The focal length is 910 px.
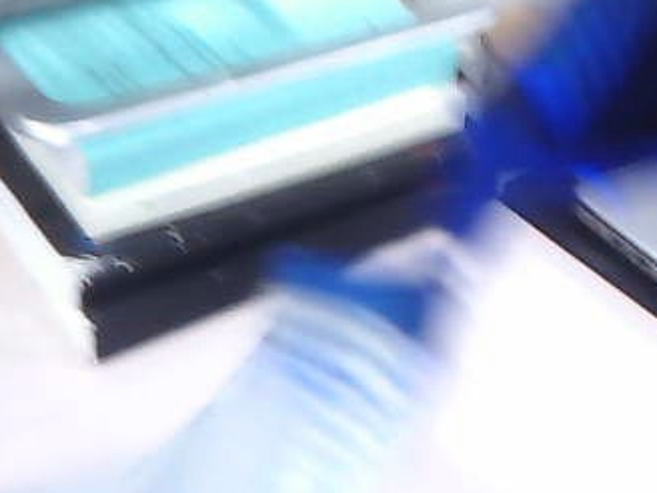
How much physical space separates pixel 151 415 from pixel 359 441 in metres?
0.101

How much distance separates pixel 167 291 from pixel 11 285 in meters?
0.094

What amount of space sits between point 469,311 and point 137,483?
0.692ft

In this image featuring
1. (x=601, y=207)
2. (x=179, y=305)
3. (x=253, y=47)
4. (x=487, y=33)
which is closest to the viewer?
(x=179, y=305)

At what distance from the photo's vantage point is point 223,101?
47.6 cm

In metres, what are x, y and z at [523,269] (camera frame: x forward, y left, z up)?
(0.551, -0.118, -0.014)

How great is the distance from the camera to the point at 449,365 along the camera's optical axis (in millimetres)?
482

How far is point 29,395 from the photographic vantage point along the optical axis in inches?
17.19

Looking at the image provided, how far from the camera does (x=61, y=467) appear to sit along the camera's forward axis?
1.338 feet

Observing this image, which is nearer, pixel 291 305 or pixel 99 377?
pixel 99 377

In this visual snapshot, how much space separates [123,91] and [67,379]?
150mm

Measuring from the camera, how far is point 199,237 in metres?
0.472

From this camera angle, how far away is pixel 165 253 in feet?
1.511

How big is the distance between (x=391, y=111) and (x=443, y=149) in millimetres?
42

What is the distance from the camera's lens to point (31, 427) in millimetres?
423

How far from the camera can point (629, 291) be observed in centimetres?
54.3

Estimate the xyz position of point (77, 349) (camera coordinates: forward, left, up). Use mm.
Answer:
(463, 128, -53)

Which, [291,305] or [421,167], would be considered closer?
[291,305]

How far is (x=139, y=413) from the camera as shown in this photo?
17.17 inches

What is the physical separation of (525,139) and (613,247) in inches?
19.41

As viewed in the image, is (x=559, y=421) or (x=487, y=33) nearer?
(x=559, y=421)

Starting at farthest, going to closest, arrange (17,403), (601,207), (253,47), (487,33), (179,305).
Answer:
(487,33), (601,207), (253,47), (179,305), (17,403)

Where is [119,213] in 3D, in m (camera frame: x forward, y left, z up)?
(0.456, 0.105, 0.017)
